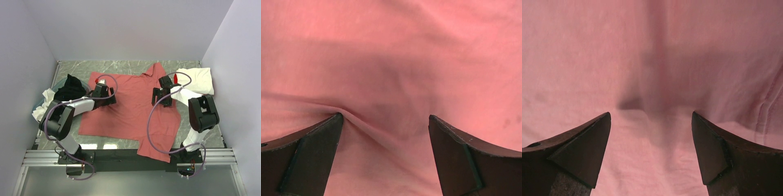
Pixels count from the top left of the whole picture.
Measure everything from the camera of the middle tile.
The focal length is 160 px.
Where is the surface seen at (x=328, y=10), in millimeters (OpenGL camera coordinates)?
(-52, 74, -132)

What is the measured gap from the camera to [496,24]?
0.183m

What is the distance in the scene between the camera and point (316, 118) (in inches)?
5.78

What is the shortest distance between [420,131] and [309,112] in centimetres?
11.7

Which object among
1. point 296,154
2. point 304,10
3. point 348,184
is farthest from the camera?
point 348,184

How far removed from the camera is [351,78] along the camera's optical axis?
149 mm

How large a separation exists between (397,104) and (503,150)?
0.351 feet

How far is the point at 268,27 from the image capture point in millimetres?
122

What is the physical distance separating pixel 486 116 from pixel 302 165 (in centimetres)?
21.2

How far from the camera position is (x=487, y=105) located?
204 millimetres

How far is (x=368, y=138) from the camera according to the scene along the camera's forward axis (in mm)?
166

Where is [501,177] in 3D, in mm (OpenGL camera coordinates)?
(38, -27, -55)

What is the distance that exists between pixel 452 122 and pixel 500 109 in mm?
76

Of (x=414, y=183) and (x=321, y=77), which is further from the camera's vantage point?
(x=414, y=183)

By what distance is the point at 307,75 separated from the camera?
137 millimetres

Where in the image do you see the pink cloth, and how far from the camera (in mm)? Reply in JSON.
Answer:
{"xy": [395, 61], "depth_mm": 158}

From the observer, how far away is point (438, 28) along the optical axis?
6.43 inches
